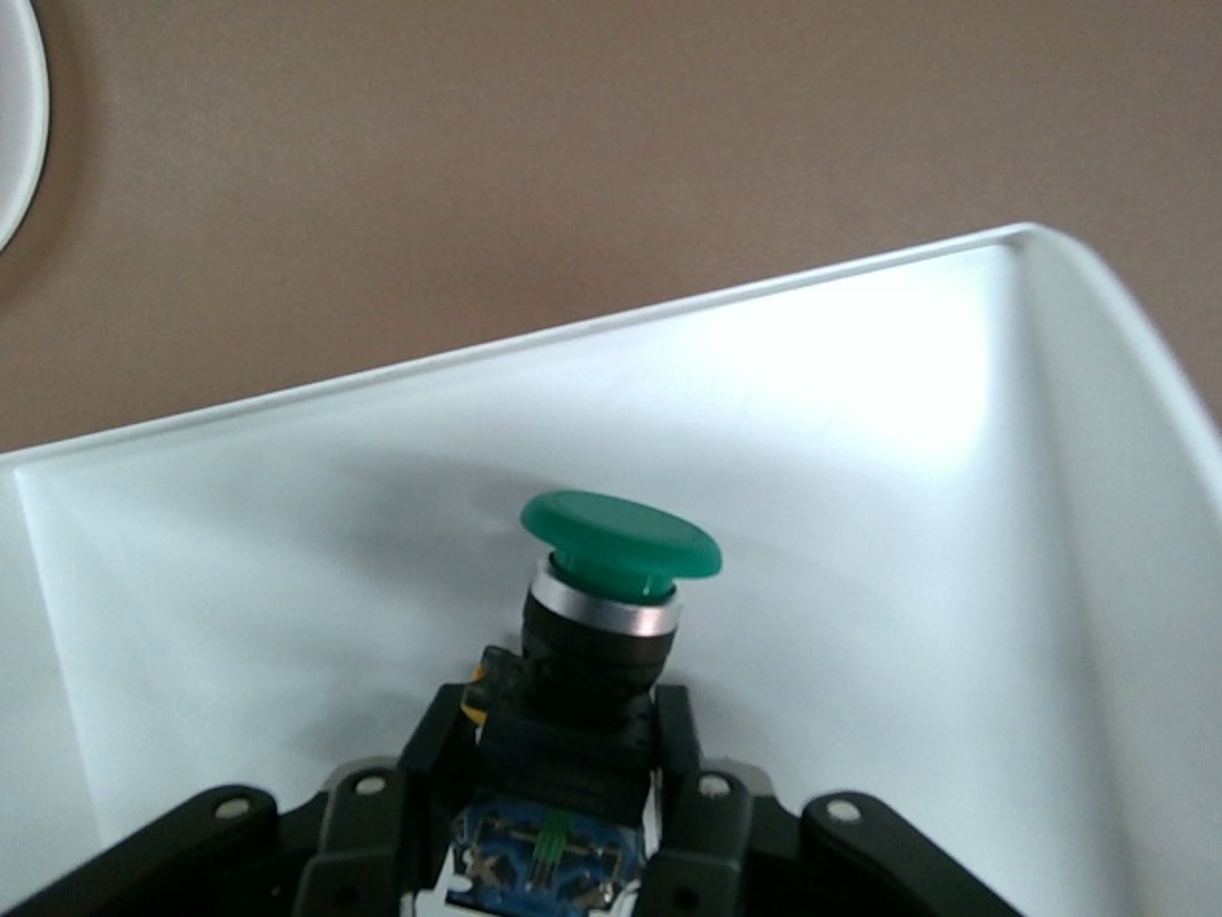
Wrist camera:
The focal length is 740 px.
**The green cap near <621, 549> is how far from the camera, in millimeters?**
about 131 millimeters

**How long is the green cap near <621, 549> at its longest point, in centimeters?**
about 3.7 centimeters

